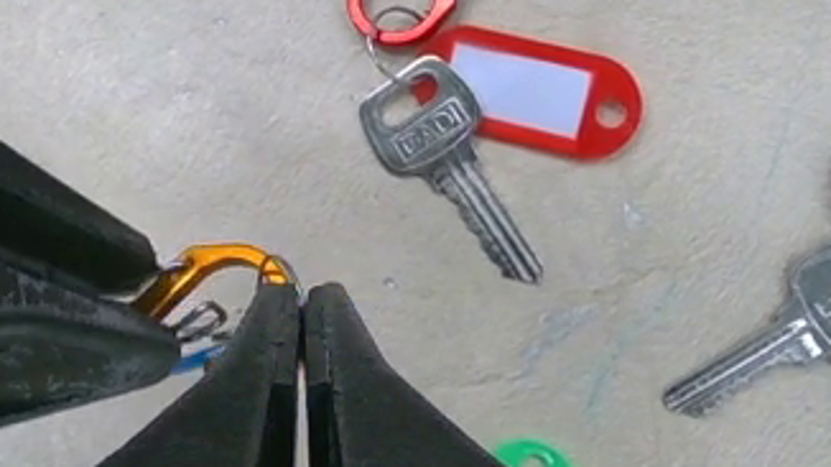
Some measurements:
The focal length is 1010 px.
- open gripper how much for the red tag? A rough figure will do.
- To fit around the red tag, the fingers should spread 2 centimeters.
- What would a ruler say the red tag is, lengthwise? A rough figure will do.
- The maximum extent of the red tag is roughly 4 centimeters.
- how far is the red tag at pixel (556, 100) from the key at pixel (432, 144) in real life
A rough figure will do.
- A string stretched from the key at pixel (432, 144) to the red tag at pixel (556, 100) would measure 3 centimeters.
